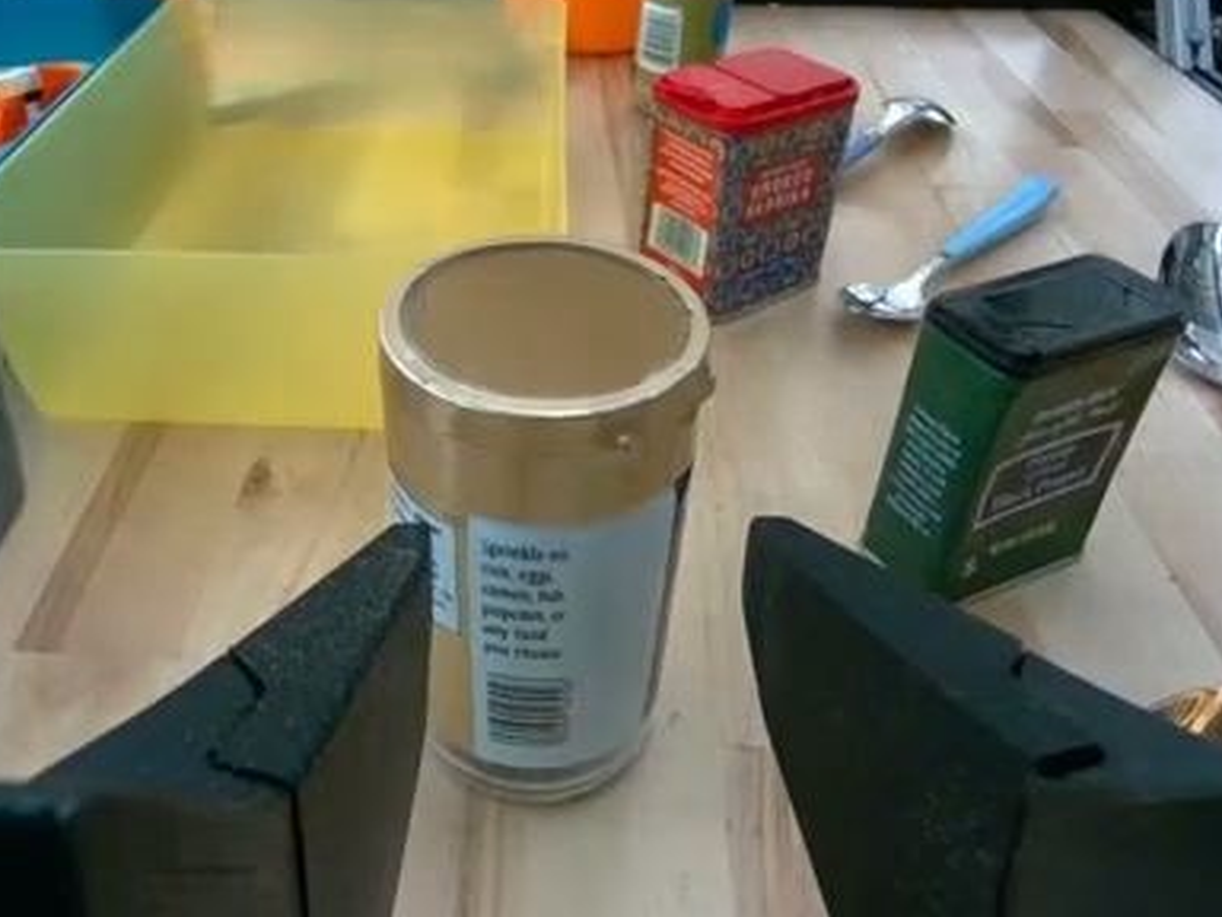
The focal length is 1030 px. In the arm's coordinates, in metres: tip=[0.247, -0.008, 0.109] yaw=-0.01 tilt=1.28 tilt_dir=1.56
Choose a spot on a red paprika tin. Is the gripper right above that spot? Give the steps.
Red paprika tin: at (743, 183)
Where the gripper would land: below the picture
Gap right in the picture ≈ 0.074 m
Gap up in the picture ≈ 0.246 m
Picture right, in the arm's axes = (cos(yaw), sin(yaw)) = (cos(-0.01), sin(-0.01)) = (1.000, -0.010)
Picture up, in the arm's axes = (-sin(yaw), cos(yaw)) = (0.010, 1.000)
Move = gap right × picture right + gap up × picture up = 0.074 × (1.000, -0.010) + 0.246 × (0.010, 1.000) = (0.076, 0.245) m
New position = tip + move = (0.247, -0.008) + (0.076, 0.245) = (0.323, 0.237) m
Distance to move = √(0.076² + 0.245²) = 0.257 m
Lined up (within 0.02 m)? 0.257 ≥ 0.02, so no
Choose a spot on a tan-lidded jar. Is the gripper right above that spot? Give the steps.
Tan-lidded jar: at (539, 517)
Where the gripper would land: below the picture
Gap right in the picture ≈ -0.003 m
Gap up in the picture ≈ 0.050 m
Picture right, in the arm's axes = (cos(yaw), sin(yaw)) = (cos(-0.01), sin(-0.01)) = (1.000, -0.010)
Picture up, in the arm's axes = (-sin(yaw), cos(yaw)) = (0.010, 1.000)
Move = gap right × picture right + gap up × picture up = -0.003 × (1.000, -0.010) + 0.050 × (0.010, 1.000) = (-0.003, 0.050) m
New position = tip + move = (0.247, -0.008) + (-0.003, 0.050) = (0.244, 0.042) m
Distance to move = √((-0.003)² + 0.050²) = 0.050 m
Lined up (within 0.02 m)? 0.050 ≥ 0.02, so no
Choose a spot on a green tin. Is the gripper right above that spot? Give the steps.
Green tin: at (1023, 421)
Where the gripper would land: below the picture
Gap right in the picture ≈ 0.111 m
Gap up in the picture ≈ 0.109 m
Picture right, in the arm's axes = (cos(yaw), sin(yaw)) = (cos(-0.01), sin(-0.01)) = (1.000, -0.010)
Picture up, in the arm's axes = (-sin(yaw), cos(yaw)) = (0.010, 1.000)
Move = gap right × picture right + gap up × picture up = 0.111 × (1.000, -0.010) + 0.109 × (0.010, 1.000) = (0.112, 0.108) m
New position = tip + move = (0.247, -0.008) + (0.112, 0.108) = (0.359, 0.100) m
Distance to move = √(0.112² + 0.108²) = 0.156 m
Lined up (within 0.02 m)? 0.156 ≥ 0.02, so no
